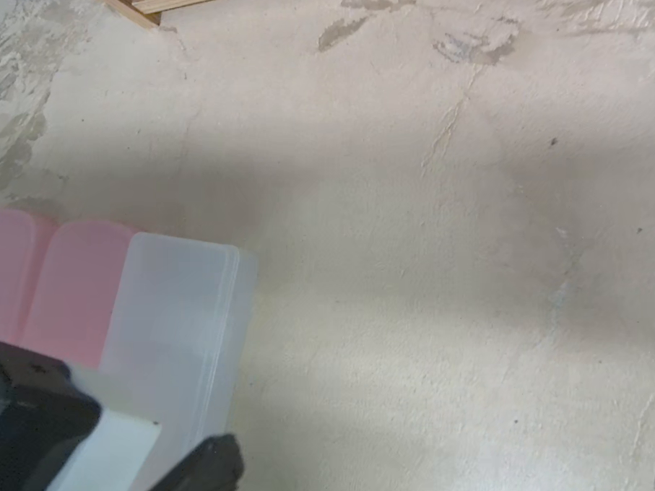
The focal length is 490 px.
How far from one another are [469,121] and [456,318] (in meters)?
0.09

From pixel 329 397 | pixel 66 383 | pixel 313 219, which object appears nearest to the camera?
pixel 66 383

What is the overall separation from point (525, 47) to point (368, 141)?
0.10m

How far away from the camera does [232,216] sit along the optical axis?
0.31 metres

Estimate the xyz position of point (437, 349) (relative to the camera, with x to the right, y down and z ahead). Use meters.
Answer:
(0.054, 0.047, 0.235)

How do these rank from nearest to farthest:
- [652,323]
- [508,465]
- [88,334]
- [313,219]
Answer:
[652,323] < [508,465] < [313,219] < [88,334]

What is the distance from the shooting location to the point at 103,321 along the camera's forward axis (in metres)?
0.32

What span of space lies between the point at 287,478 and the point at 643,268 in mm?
197

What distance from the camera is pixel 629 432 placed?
187 millimetres

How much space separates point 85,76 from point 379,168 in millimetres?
254

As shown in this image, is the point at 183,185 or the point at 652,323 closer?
the point at 652,323

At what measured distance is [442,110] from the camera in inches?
9.85

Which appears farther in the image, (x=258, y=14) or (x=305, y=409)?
(x=258, y=14)

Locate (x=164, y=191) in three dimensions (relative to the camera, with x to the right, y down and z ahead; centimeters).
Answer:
(-9.8, -3.4, 34.2)

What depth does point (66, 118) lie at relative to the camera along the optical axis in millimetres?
403

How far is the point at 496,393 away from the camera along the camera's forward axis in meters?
0.22

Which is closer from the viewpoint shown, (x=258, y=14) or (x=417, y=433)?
(x=417, y=433)

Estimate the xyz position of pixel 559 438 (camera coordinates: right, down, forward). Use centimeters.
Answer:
(10.1, 7.8, 20.1)

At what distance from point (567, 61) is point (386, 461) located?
20.3 cm

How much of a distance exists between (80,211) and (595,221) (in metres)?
0.33

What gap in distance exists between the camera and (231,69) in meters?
0.33

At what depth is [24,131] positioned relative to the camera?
1.388 ft

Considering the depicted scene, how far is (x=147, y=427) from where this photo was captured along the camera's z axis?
6.57 inches
